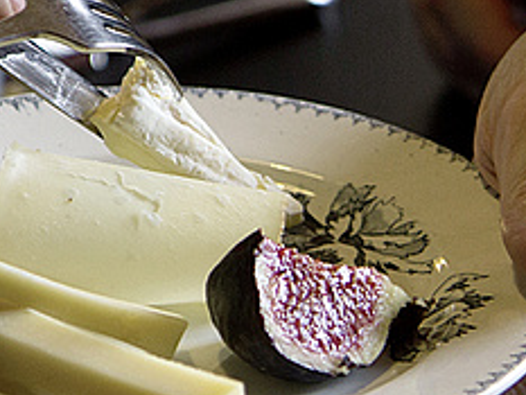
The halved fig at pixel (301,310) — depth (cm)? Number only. 49.4
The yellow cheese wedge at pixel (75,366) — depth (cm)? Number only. 48.1
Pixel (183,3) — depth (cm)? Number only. 84.2
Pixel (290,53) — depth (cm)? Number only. 80.5
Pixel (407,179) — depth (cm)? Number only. 57.4
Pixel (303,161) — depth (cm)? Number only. 59.4
